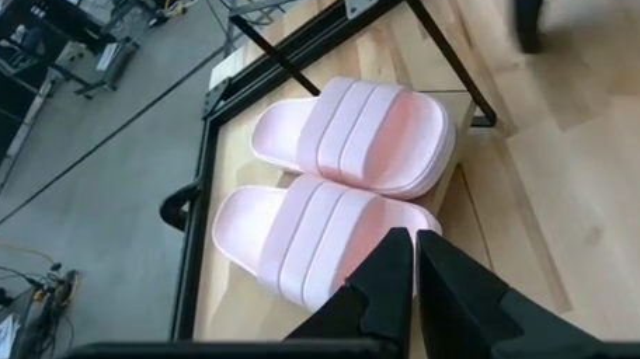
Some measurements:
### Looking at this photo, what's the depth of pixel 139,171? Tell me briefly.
311.2 centimetres or so.

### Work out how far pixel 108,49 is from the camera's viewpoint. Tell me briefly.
Around 426.9 centimetres.

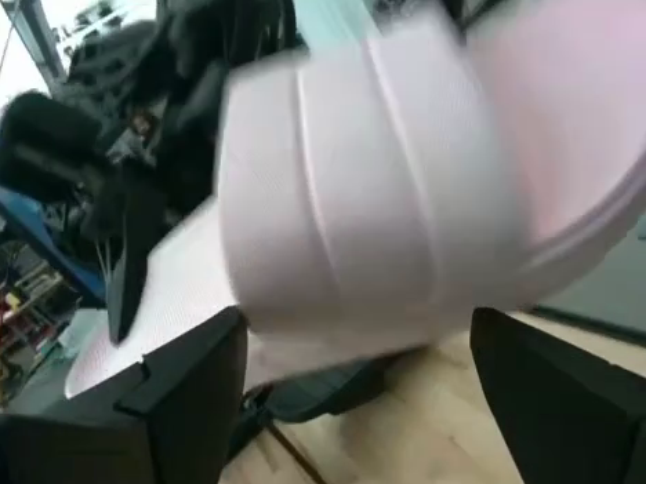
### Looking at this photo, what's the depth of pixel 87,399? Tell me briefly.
6.2 centimetres or so.

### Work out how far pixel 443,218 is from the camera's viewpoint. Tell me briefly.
Around 9.7 centimetres.

